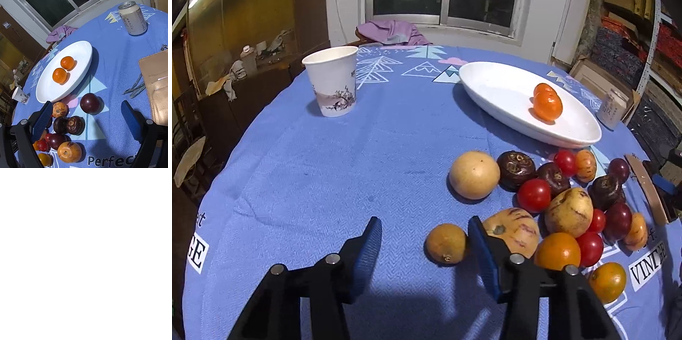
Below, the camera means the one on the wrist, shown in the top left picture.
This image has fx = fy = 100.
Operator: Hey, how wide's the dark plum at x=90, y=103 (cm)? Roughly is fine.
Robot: 4
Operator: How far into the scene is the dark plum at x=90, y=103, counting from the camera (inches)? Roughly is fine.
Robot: 7
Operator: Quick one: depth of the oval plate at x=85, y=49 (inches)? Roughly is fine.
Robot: 13
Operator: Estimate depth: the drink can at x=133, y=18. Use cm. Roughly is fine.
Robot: 20
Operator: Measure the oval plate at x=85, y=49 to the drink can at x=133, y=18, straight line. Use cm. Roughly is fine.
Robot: 19
